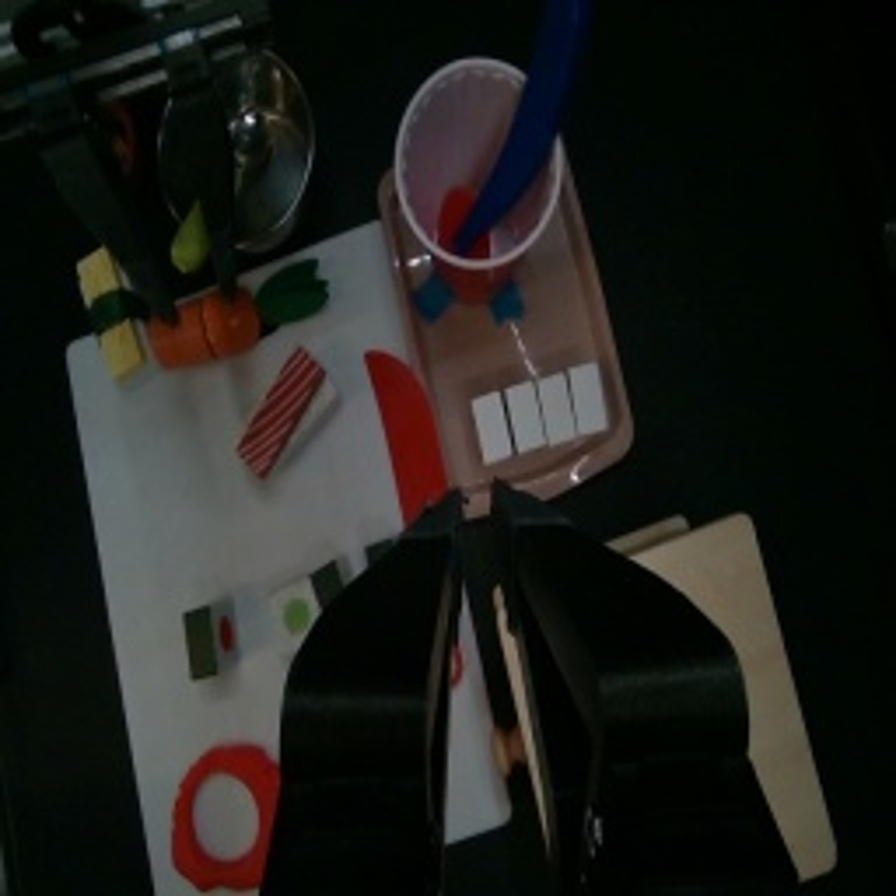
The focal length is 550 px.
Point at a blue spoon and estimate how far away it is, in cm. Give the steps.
Location: (516, 176)
Endpoints: (512, 122), (554, 139)
Size in the image = √((554 − 512)² + (139 − 122)²) = 45 px
Physical size ≈ 2.7 cm
Distance from the camera = focal length × physical size / size in the image = 550 × 2.7 / 45 = 33.0 cm
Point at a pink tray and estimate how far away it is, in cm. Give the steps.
Location: (463, 355)
Endpoints: (411, 349), (602, 304)
Size in the image = √((602 − 411)² + (349 − 304)²) = 196 px
Physical size ≈ 14.7 cm
Distance from the camera = focal length × physical size / size in the image = 550 × 14.7 / 196 = 41.2 cm
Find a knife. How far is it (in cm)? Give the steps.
Location: (407, 411)
Endpoints: (387, 437), (435, 426)
Size in the image = √((435 − 387)² + (437 − 426)²) = 49 px
Physical size ≈ 3.7 cm
Distance from the camera = focal length × physical size / size in the image = 550 × 3.7 / 49 = 41.5 cm
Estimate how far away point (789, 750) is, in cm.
29.5
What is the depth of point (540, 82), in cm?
30.6
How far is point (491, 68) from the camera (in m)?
0.34
